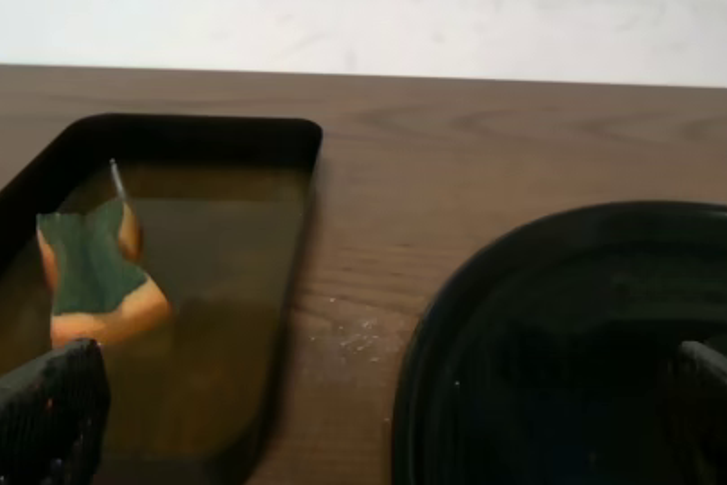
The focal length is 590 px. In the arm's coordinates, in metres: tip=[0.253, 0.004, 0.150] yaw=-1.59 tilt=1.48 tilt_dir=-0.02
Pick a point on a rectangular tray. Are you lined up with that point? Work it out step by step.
Rectangular tray: pixel (214, 171)
Spot straight below the gripper: below the picture
Offset right in the picture ≈ -0.125 m
Offset up in the picture ≈ 0.309 m
Picture right, in the arm's axes = (cos(yaw), sin(yaw)) = (cos(-1.59), sin(-1.59)) = (-0.019, -1.000)
Picture up, in the arm's axes = (-sin(yaw), cos(yaw)) = (1.000, -0.019)
Move = offset right * picture right + offset up * picture up = -0.125 * (-0.019, -1.000) + 0.309 * (1.000, -0.019) = (0.311, 0.119) m
Target = tip + move = (0.253, 0.004) + (0.311, 0.119) = (0.564, 0.123) m
Length of the move = sqrt(0.311^2 + 0.119^2) = 0.333 m
Lined up (within 0.02 m)? 0.333 >= 0.02, so no
